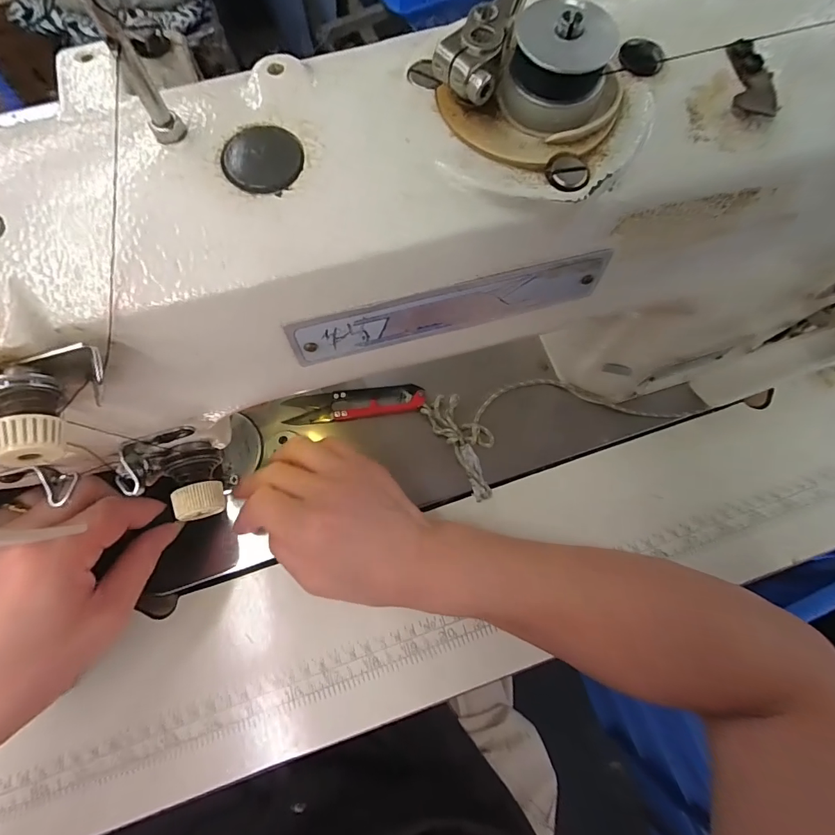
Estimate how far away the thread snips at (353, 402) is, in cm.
32.9
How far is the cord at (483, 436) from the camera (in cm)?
32.5
